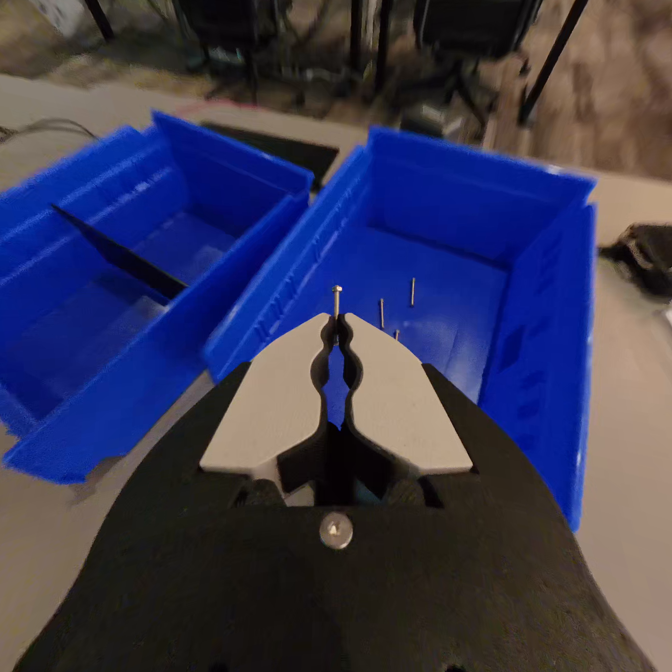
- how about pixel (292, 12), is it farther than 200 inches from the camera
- no
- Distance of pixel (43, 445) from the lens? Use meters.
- The depth is 0.158 meters.
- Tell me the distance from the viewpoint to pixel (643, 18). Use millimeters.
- Close to 2583 millimeters.
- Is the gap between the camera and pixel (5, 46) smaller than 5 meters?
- yes
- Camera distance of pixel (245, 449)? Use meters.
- 0.068 meters from the camera.
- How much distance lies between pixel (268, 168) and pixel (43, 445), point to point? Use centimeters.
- Roughly 26.7 centimeters in a straight line.
